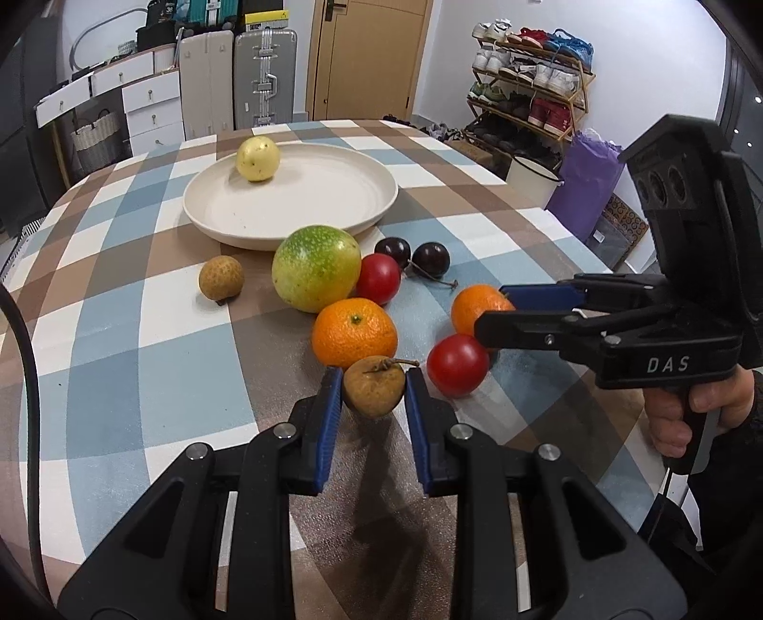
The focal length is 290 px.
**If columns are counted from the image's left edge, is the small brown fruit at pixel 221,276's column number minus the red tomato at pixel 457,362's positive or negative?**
negative

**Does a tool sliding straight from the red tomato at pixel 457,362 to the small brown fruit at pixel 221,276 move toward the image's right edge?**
no

